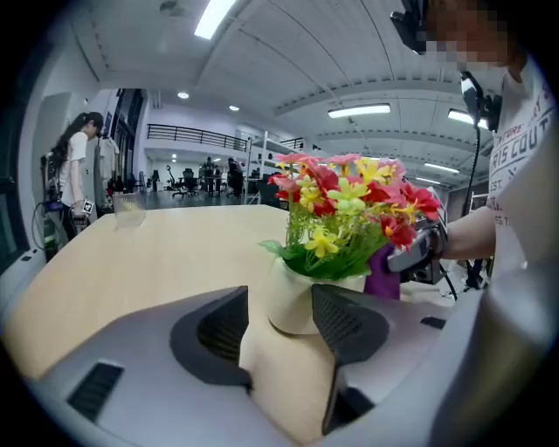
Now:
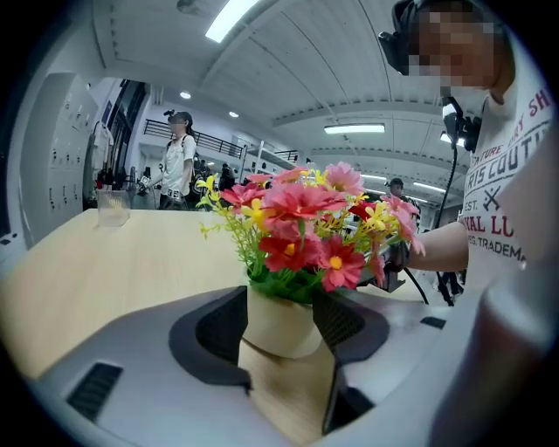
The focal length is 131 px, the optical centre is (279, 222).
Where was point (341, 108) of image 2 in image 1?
[343, 91]
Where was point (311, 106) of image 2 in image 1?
[312, 92]
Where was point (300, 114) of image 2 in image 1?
[301, 101]
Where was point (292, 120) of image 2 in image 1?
[294, 107]
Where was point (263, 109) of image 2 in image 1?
[263, 100]
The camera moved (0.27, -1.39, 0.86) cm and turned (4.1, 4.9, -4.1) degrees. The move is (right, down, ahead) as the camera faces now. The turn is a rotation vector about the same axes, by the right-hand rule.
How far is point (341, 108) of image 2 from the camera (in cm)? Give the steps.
In image 1: (343, 91)
Lens distortion: too large to triangulate
Depth by eye ≈ 190.2 cm
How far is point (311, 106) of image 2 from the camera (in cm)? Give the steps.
In image 1: (312, 92)
Lens distortion: too large to triangulate
Depth by eye ≈ 220.7 cm
